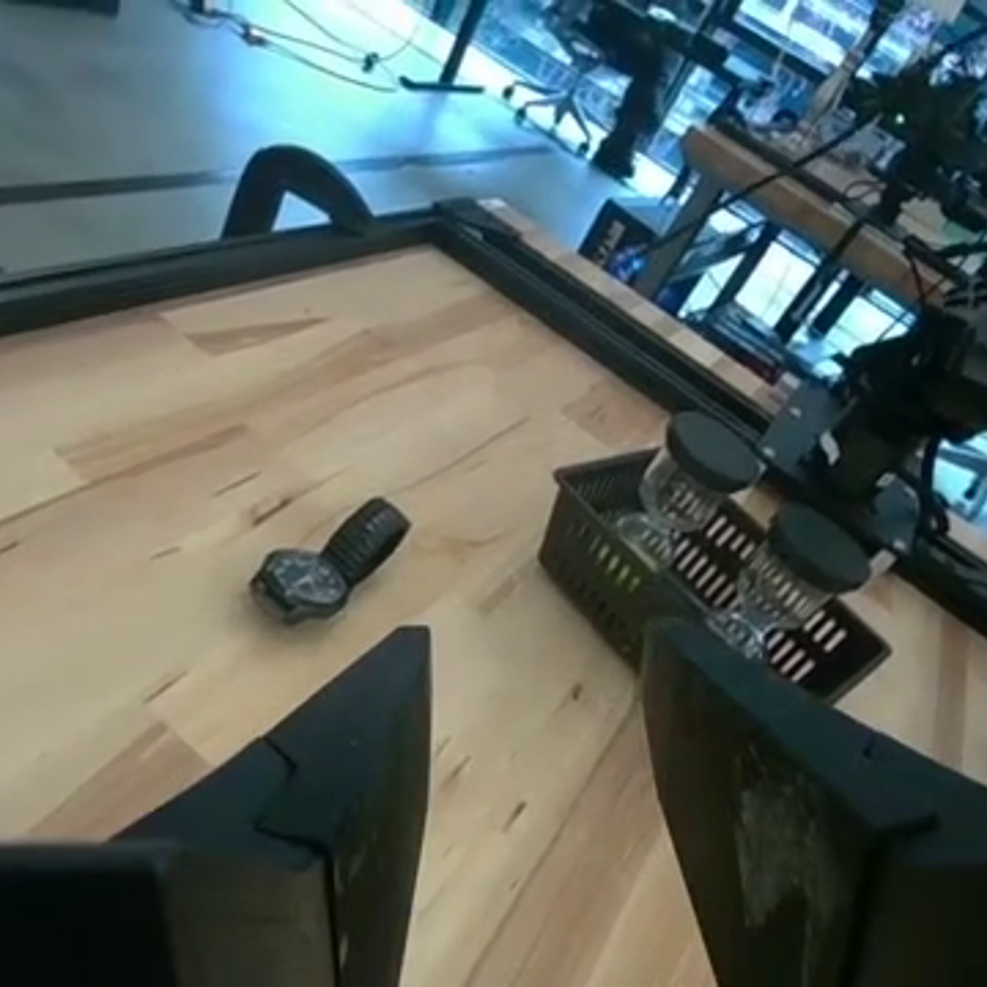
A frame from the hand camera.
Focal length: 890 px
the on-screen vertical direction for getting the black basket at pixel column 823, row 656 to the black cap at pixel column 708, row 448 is up
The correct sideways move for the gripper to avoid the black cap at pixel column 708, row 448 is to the left.
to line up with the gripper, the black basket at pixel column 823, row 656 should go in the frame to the left.
